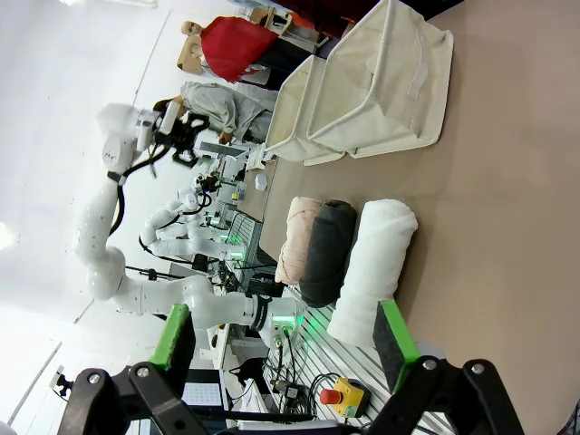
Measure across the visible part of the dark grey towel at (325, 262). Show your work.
True span ≈ 20.6 cm
Edges: (315, 306), (340, 201)
Apparent span = √((340 − 315)² + (306 − 201)²) = 108 px
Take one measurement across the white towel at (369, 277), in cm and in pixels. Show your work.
True span ≈ 21.0 cm
Edges: (348, 343), (396, 200)
Apparent span = √((396 − 348)² + (343 − 200)²) = 151 px
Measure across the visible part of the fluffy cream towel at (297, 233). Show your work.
True span ≈ 21.0 cm
Edges: (284, 283), (307, 197)
Apparent span = √((307 − 284)² + (283 − 197)²) = 89 px
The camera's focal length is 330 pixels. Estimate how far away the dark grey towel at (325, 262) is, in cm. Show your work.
Distance = focal length × true span ÷ apparent span = 330 × 20.6 ÷ 108 = 62.9 cm
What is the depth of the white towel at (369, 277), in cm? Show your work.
Distance = focal length × true span ÷ apparent span = 330 × 21.0 ÷ 151 = 45.9 cm
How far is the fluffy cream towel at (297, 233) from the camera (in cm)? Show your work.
Distance = focal length × true span ÷ apparent span = 330 × 21.0 ÷ 89 = 77.9 cm
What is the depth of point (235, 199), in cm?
322.0
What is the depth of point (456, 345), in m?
0.341
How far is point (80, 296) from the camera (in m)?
4.421
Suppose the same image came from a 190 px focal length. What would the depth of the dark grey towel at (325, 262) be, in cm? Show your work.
Distance = focal length × true span ÷ apparent span = 190 × 20.6 ÷ 108 = 36.2 cm
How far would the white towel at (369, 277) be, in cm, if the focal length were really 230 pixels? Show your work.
Distance = focal length × true span ÷ apparent span = 230 × 21.0 ÷ 151 = 32.0 cm
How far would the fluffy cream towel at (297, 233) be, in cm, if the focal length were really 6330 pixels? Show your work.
Distance = focal length × true span ÷ apparent span = 6330 × 21.0 ÷ 89 = 1493.6 cm
